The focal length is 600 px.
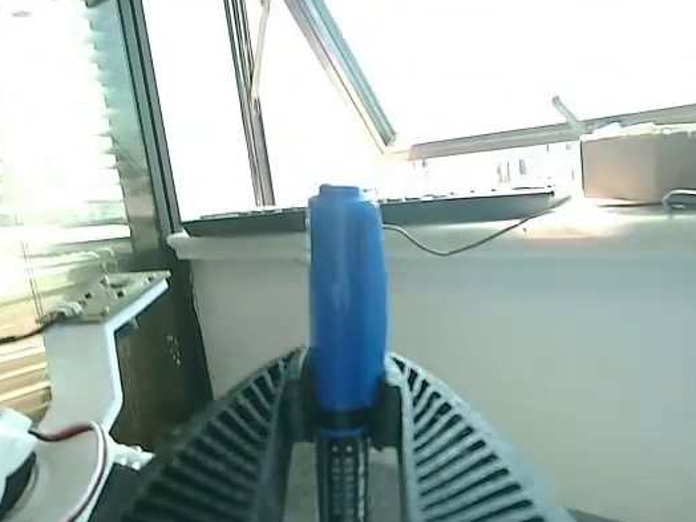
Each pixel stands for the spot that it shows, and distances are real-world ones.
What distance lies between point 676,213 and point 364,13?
68.6 cm

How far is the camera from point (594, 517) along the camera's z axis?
536 mm

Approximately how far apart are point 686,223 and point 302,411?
1.259 ft

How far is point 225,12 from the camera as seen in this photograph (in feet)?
2.898

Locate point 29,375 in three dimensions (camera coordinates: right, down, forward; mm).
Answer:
(-373, 134, 728)

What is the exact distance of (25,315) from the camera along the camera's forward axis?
72.6 cm

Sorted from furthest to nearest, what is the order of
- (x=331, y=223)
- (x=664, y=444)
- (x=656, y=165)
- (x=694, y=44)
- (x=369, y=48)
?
1. (x=369, y=48)
2. (x=694, y=44)
3. (x=664, y=444)
4. (x=656, y=165)
5. (x=331, y=223)

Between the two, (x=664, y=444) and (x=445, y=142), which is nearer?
(x=664, y=444)

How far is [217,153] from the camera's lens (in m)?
0.875

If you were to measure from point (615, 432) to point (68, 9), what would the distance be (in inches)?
30.49

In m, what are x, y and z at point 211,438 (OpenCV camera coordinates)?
(-0.022, 0.028, 0.097)

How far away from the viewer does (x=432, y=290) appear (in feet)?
1.950

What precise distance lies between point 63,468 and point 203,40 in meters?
0.762

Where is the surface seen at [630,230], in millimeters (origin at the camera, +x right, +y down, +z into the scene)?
(207, -22, 429)

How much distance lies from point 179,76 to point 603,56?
57.6 cm

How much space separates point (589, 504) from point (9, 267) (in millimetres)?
669

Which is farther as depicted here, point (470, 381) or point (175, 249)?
point (175, 249)

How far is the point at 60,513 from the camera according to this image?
0.206 m

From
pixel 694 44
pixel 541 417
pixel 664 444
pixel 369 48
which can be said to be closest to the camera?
pixel 664 444

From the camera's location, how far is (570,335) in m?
0.516

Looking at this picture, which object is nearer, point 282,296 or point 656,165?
point 656,165

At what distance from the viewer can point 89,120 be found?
30.53 inches

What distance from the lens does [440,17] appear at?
0.888 m
